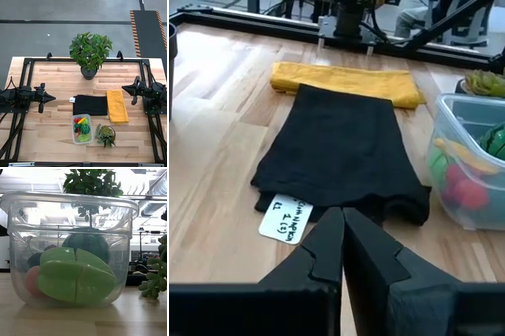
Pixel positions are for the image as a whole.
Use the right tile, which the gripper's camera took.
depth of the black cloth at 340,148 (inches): 13.4
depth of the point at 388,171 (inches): 12.2
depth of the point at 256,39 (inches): 24.9
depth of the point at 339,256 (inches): 2.7
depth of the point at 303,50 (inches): 24.4
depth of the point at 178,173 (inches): 10.9
